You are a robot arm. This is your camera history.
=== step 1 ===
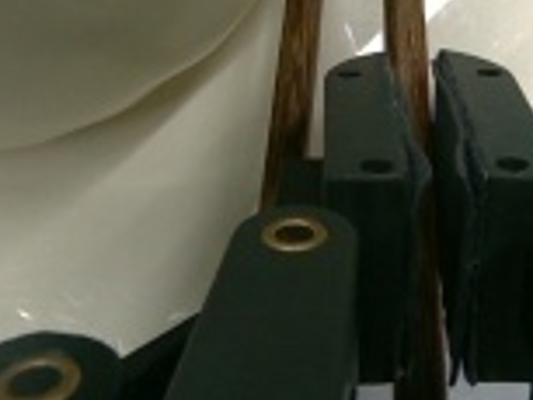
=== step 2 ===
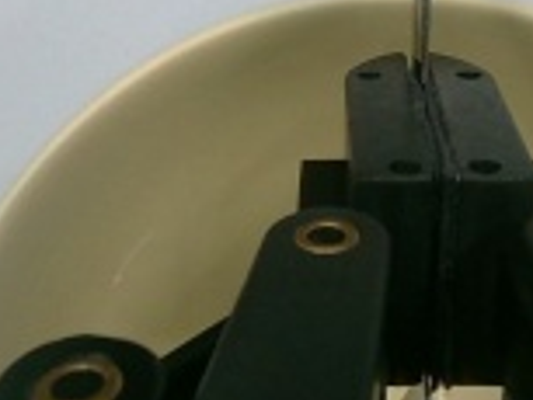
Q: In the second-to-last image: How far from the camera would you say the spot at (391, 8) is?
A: 12.4 cm
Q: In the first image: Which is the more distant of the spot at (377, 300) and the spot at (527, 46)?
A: The spot at (527, 46)
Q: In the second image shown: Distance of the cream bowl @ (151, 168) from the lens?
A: 12.4 cm
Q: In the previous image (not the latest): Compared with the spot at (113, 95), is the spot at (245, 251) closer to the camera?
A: Yes
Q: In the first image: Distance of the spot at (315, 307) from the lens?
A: 6.7 cm
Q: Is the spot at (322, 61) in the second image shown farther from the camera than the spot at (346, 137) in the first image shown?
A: Yes
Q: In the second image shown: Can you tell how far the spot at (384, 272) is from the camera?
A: 7.2 cm
